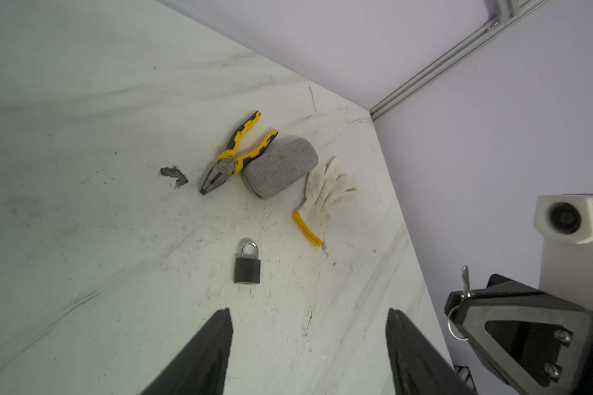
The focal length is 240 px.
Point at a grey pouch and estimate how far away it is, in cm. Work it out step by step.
Pixel: (288, 160)
Edges: (268, 148), (291, 184)
Apparent size = sqrt((291 - 268)**2 + (184 - 148)**2) = 43 px
Physical size ~ 6.4 cm
Distance from the camera = focal length * physical size / apparent size = 240 * 6.4 / 43 = 35.7 cm
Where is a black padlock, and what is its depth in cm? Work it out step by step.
Pixel: (248, 266)
Edges: (247, 240), (247, 283)
Apparent size = 283 - 240 = 43 px
Physical size ~ 5.3 cm
Distance from the camera = focal length * physical size / apparent size = 240 * 5.3 / 43 = 29.6 cm
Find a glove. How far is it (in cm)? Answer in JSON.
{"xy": [329, 185], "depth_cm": 47.8}
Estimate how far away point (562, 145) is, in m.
0.511
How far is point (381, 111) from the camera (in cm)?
78.4
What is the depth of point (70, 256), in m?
0.209
